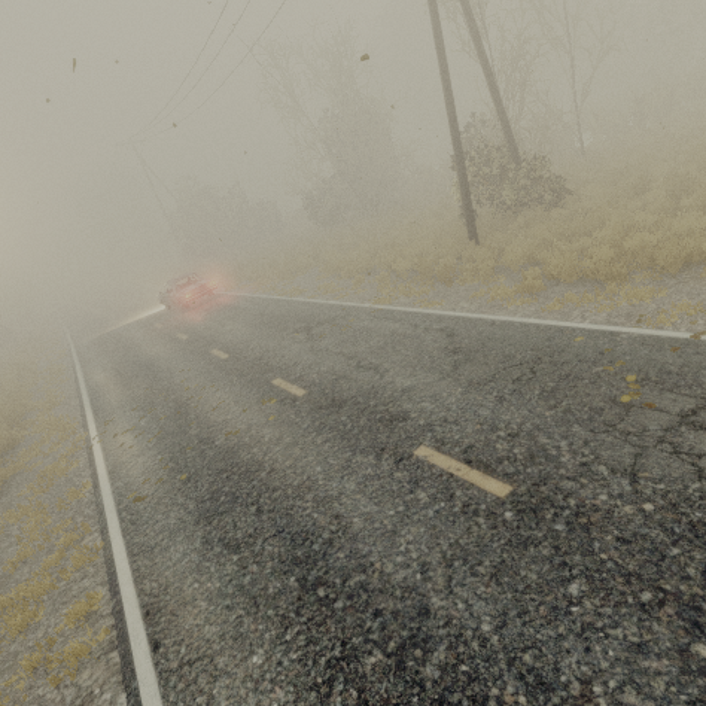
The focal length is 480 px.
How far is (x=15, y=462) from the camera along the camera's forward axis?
1296 cm

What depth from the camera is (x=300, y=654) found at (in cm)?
411

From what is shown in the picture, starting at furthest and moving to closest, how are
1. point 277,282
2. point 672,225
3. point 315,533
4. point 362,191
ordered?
point 362,191, point 277,282, point 672,225, point 315,533

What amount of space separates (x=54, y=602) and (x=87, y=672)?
1859 millimetres

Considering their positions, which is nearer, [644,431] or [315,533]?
[644,431]

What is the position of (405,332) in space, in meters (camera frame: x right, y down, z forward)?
(1.14, -0.42, 9.97)

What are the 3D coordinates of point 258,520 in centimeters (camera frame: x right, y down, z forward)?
(-117, 211, 607)

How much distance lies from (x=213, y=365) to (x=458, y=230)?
9167mm

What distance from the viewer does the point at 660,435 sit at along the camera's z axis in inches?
181

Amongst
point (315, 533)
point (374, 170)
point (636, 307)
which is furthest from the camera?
point (374, 170)

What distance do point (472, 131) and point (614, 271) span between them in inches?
575

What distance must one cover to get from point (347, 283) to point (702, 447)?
13.7 m

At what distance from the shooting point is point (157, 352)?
17.4 metres

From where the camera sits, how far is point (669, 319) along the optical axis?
6.77 metres

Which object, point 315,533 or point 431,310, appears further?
point 431,310

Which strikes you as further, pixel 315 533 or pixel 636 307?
pixel 636 307

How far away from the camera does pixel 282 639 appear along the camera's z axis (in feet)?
14.2

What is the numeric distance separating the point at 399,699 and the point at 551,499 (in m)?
2.16

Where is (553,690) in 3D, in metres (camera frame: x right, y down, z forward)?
(1.33, 2.23, 3.02)

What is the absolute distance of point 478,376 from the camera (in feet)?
23.3

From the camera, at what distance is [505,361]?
7.23m
